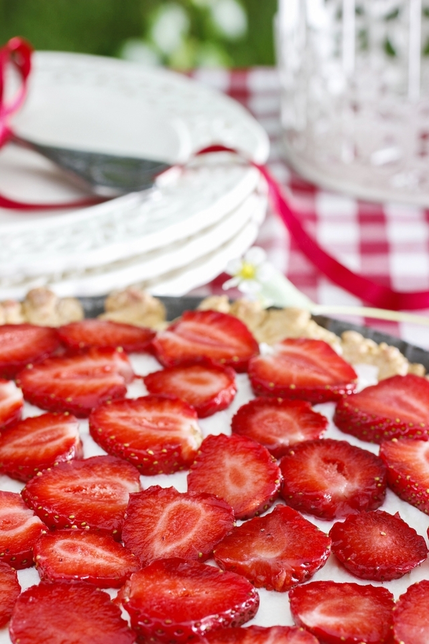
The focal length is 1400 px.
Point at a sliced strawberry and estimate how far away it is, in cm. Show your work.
Location: (83, 494)
Opposite edges: (25, 500), (139, 487)
Span in pixels = √((139 − 25)² + (500 − 487)²) = 115 px
Actual span ≈ 3.5 cm
Depth = focal length × actual span / span in pixels = 1400 × 3.5 / 115 = 42.6 cm
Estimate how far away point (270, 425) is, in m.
0.449
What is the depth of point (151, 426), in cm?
44.4
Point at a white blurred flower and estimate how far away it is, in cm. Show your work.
Location: (264, 282)
Opposite edges: (228, 261), (311, 308)
Span in pixels = √((311 − 228)² + (308 − 261)²) = 95 px
Actual span ≈ 3.7 cm
Depth = focal length × actual span / span in pixels = 1400 × 3.7 / 95 = 54.5 cm
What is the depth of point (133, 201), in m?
0.552
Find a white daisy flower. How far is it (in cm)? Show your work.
Location: (249, 272)
Opposite edges: (225, 289), (266, 256)
Span in pixels = √((266 − 225)² + (289 − 256)²) = 53 px
Actual span ≈ 2.0 cm
Depth = focal length × actual span / span in pixels = 1400 × 2.0 / 53 = 52.8 cm
